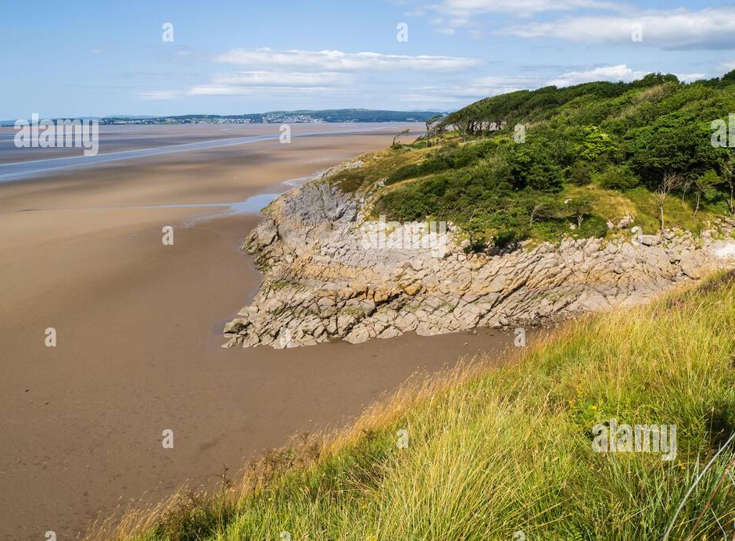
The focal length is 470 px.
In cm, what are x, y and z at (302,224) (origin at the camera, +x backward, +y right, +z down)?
(-2205, -297, -213)

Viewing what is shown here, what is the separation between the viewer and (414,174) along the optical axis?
2395 cm

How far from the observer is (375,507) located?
3743 millimetres

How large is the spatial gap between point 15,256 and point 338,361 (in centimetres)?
1765

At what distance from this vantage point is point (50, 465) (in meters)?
9.40

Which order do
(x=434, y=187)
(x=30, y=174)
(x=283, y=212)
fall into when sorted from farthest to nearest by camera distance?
(x=30, y=174) > (x=283, y=212) > (x=434, y=187)

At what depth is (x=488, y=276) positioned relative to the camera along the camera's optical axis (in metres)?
15.4

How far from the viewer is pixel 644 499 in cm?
285

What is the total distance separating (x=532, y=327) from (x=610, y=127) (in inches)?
575

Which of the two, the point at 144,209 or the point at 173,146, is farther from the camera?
the point at 173,146

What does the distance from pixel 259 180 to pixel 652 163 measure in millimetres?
31988

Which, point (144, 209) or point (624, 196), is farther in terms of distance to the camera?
point (144, 209)

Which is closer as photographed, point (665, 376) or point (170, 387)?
point (665, 376)

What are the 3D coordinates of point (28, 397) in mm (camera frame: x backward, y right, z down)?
(-11694, -7959, 3005)

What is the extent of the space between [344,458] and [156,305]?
43.8ft

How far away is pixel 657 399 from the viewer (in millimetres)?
4293

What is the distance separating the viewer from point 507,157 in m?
20.6

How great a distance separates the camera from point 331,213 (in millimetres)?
22389

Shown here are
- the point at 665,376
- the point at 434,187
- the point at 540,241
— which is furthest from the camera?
the point at 434,187

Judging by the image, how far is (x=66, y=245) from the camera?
23.6 metres

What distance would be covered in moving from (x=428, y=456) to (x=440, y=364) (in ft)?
28.6

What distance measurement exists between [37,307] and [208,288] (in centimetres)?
537

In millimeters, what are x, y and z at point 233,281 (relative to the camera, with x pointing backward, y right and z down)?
(-19264, -5326, 424)
